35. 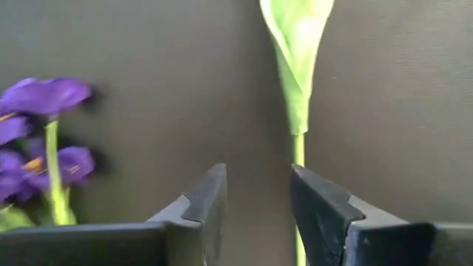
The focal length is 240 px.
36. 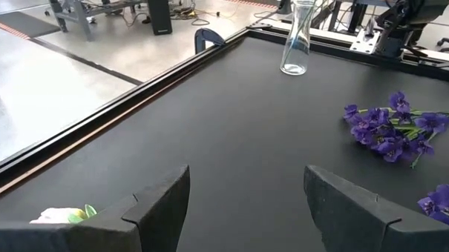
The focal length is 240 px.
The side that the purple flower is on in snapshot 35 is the left.
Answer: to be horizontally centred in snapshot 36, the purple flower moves left.
